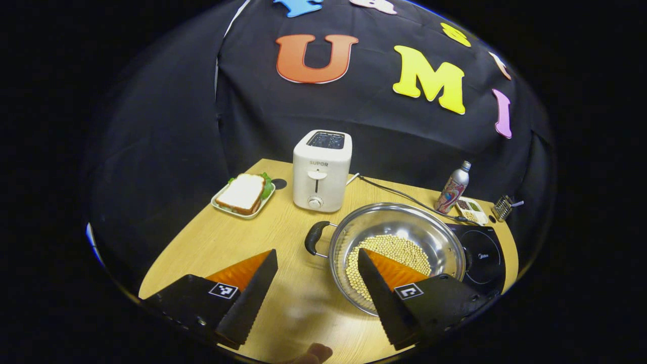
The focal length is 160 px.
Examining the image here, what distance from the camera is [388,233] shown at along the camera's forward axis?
1.046 feet

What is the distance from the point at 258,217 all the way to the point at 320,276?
7.71 inches

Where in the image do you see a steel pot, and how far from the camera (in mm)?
[400,243], 299 mm

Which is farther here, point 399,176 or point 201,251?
point 399,176

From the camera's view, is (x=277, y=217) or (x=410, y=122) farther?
(x=410, y=122)

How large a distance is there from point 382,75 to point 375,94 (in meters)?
0.099

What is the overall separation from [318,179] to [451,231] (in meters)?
0.321

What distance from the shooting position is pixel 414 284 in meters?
0.070

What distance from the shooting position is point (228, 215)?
323 mm

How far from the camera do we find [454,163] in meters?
0.567

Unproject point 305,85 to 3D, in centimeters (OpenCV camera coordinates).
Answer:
(-6.2, -41.2, 48.0)

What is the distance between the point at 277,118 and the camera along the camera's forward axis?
0.559 meters

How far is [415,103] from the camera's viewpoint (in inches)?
18.88

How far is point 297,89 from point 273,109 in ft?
0.423

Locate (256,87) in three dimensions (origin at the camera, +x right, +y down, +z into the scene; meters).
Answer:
(-0.258, -0.430, 0.483)

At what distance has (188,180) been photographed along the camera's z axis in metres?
0.477

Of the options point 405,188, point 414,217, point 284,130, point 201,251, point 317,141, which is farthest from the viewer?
point 284,130

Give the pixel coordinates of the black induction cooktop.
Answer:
(482, 255)

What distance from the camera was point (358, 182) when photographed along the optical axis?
0.508m
